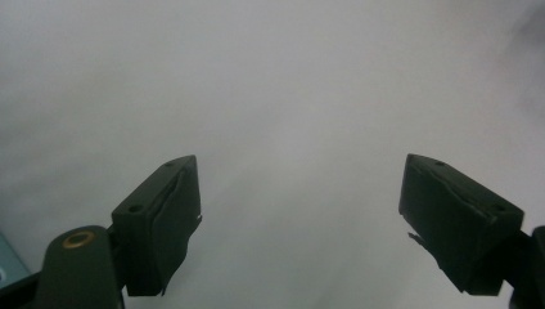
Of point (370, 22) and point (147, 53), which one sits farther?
point (370, 22)

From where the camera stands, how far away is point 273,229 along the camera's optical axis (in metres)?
0.162

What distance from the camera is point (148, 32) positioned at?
6.76 inches

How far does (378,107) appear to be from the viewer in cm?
20.2

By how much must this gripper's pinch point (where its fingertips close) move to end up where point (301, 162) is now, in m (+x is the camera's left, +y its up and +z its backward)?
(-0.009, 0.002, -0.063)

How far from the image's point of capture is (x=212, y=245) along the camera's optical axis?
0.152 meters

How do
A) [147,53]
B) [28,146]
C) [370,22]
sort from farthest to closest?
[370,22]
[147,53]
[28,146]

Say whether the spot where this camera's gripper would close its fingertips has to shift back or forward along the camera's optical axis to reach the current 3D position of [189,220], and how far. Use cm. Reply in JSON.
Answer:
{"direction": "back", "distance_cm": 2.6}

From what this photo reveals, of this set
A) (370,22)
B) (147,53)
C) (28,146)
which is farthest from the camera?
(370,22)

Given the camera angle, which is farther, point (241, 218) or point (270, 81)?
point (270, 81)

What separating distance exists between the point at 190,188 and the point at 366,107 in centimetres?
15.1

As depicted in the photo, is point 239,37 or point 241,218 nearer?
point 241,218

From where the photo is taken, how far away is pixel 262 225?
16.1 centimetres

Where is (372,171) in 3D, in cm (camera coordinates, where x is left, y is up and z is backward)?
(-6.7, -1.1, -18.8)

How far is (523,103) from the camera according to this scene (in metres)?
0.241

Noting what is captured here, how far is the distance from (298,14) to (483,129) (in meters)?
0.173

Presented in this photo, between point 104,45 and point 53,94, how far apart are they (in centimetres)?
4.0

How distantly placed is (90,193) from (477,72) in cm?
29.8

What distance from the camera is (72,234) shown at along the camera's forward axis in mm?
64

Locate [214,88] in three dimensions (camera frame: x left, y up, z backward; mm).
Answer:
(37, 41, -174)

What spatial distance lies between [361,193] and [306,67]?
94 mm

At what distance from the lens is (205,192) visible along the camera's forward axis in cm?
15.8

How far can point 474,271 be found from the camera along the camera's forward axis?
0.224 ft

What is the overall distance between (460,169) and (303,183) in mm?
126

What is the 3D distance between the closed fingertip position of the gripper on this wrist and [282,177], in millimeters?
58

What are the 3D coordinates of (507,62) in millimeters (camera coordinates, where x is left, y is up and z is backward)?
(-211, 83, -249)

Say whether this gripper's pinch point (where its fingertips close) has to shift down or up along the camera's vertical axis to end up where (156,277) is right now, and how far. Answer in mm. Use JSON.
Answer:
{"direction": "down", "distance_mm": 23}
